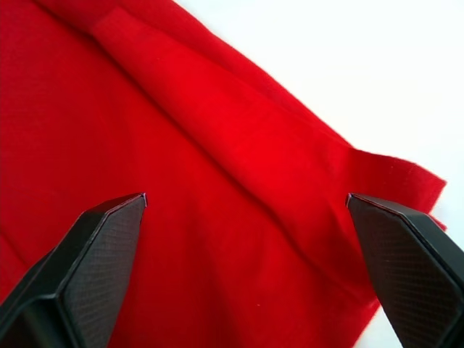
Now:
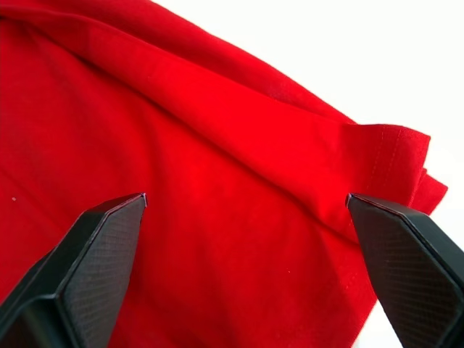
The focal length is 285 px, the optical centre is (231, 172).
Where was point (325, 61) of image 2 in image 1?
[300, 58]
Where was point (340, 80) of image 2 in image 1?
[314, 78]
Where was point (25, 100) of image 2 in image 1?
out of view
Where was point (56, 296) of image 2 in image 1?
on the gripper
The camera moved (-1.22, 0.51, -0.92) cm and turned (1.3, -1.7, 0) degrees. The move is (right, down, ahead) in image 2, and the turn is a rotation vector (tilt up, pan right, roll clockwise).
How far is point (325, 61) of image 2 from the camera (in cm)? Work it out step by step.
In image 1: (300, 58)
Lens distortion: small
With the camera's turn undone = (300, 58) rotated by (-1.3, 1.7, 0) degrees = (308, 65)
Parallax in x = 308 - 325 = -17 px
Pixels from centre = 308 - 231 = 77 px
Depth = (focal length × move right - pixels from centre × move ahead) / parallax = (285 × (-1.22) - 77 × (-0.92)) / (-17) = (-347.7 - (-70.84)) / (-17) = -276.86 / (-17) = 16.3 cm
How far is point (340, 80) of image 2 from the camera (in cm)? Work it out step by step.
In image 1: (314, 78)
Lens distortion: small
With the camera's turn undone = (314, 78) rotated by (-1.3, 1.7, 0) degrees = (323, 84)
Parallax in x = 323 - 340 = -17 px
Pixels from centre = 323 - 231 = 92 px
Depth = (focal length × move right - pixels from centre × move ahead) / parallax = (285 × (-1.22) - 92 × (-0.92)) / (-17) = (-347.7 - (-84.64)) / (-17) = -263.06 / (-17) = 15.5 cm
